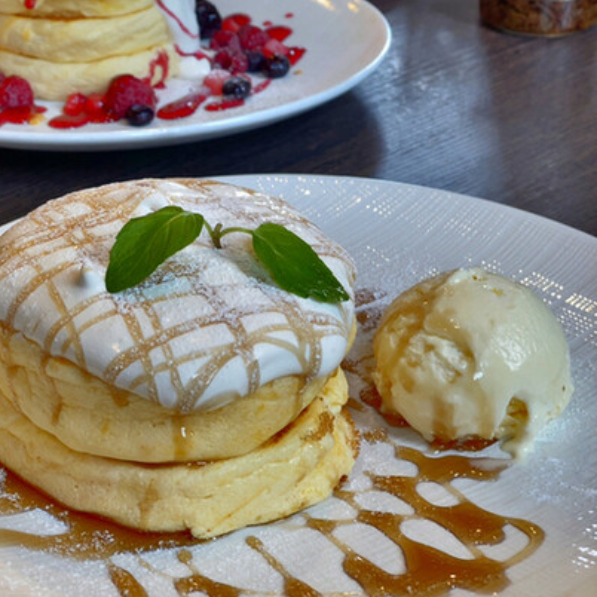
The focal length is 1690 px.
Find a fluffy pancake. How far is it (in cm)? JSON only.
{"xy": [165, 363], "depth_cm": 47.4}
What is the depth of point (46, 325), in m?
0.489
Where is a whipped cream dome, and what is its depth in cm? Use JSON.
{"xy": [177, 305], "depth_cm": 48.6}
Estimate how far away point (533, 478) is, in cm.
51.2
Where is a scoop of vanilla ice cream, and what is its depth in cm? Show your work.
Location: (472, 360)
Edges: (377, 331), (572, 389)
Span in the image = √((572 - 377)² + (389 - 331)²) = 203 px
Real span ≈ 6.5 cm
Distance from the camera = focal length · real span / span in the image = 1690 · 6.5 / 203 = 54.1 cm
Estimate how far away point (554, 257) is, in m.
0.598
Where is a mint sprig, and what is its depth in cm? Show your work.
Location: (189, 226)
Edges: (115, 241), (328, 268)
Span in the image = √((328 - 115)² + (268 - 241)²) = 215 px
Real span ≈ 6.3 cm
Distance from the camera = focal length · real span / span in the image = 1690 · 6.3 / 215 = 49.5 cm
